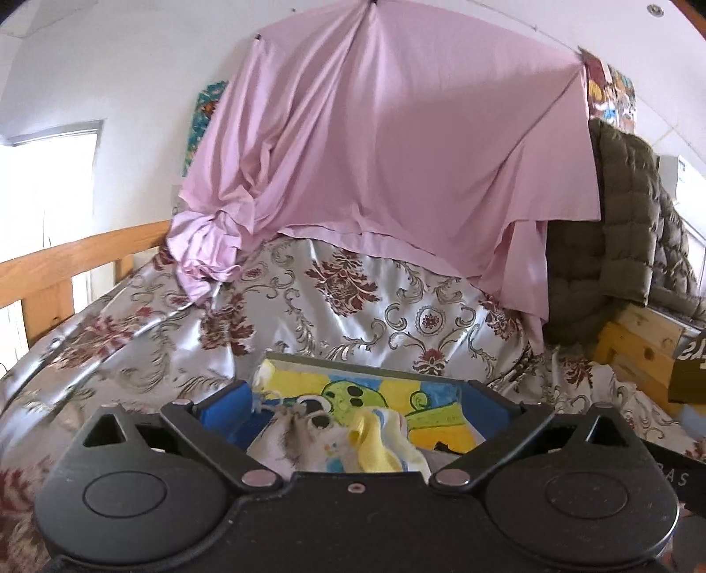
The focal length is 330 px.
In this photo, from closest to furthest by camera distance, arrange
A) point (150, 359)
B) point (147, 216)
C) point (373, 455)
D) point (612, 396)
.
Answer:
point (373, 455) → point (150, 359) → point (612, 396) → point (147, 216)

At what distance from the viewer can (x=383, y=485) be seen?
6.0cm

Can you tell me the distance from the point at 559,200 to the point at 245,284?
31.23 inches

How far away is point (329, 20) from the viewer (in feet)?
2.809

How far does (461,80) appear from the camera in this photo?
0.922 metres

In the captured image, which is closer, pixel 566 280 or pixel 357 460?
pixel 357 460

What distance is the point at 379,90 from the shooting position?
2.958ft

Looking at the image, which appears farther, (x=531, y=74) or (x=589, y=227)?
(x=531, y=74)

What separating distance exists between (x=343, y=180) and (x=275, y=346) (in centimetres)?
61.8

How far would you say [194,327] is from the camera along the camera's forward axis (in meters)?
0.474

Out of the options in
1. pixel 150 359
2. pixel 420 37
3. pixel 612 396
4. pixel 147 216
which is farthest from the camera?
pixel 147 216

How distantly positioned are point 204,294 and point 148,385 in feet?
0.931

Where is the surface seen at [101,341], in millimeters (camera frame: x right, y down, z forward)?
(-342, 49, 344)

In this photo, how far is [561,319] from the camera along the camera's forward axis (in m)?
0.733

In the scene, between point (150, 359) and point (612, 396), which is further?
point (612, 396)

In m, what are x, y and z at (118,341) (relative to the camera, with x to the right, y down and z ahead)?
(-0.314, 0.048, 0.352)

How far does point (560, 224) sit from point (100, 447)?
93.7cm

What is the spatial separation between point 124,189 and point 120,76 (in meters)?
0.544

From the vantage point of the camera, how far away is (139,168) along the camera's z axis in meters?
0.999

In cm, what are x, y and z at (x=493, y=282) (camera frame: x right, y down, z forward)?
(38.2, -6.2, 87.2)

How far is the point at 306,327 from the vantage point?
22.79 inches

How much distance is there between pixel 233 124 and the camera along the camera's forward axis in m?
0.914

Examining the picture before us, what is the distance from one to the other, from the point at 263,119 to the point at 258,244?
1.570ft
